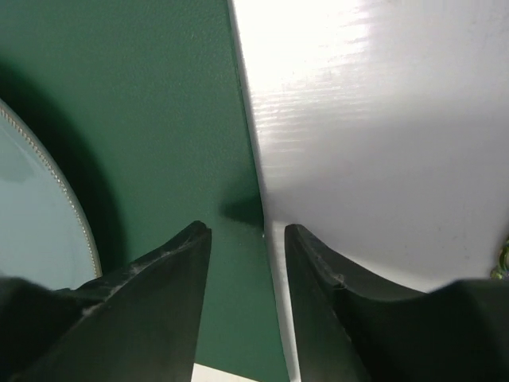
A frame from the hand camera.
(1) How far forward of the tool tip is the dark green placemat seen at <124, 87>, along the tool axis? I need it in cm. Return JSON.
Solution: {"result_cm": 5.3}
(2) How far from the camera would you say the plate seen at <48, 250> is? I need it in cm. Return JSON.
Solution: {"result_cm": 22.6}
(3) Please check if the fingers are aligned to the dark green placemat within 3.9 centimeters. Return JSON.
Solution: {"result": false}
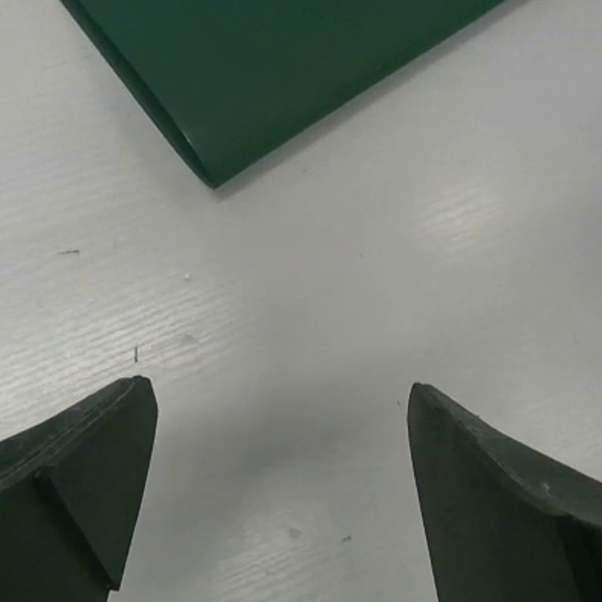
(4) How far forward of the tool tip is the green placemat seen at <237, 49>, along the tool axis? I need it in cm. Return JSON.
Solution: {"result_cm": 17.0}
